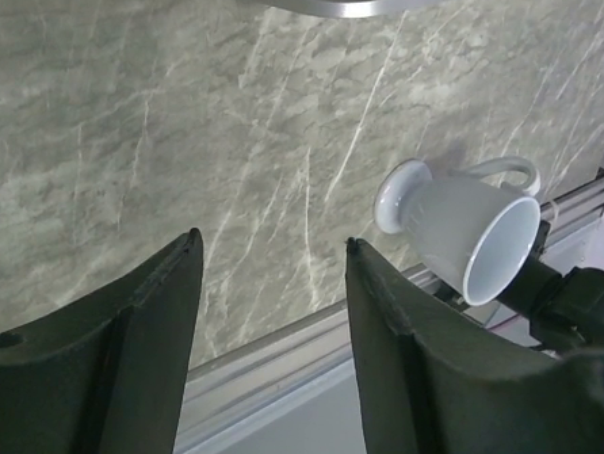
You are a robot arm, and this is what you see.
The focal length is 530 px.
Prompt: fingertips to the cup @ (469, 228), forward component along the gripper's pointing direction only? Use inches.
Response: Around 4.7 inches

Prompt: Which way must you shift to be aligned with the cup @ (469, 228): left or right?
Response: Right

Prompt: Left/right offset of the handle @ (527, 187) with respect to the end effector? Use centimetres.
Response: Right: 17.3 centimetres

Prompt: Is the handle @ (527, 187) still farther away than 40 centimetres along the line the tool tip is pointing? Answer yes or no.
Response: No

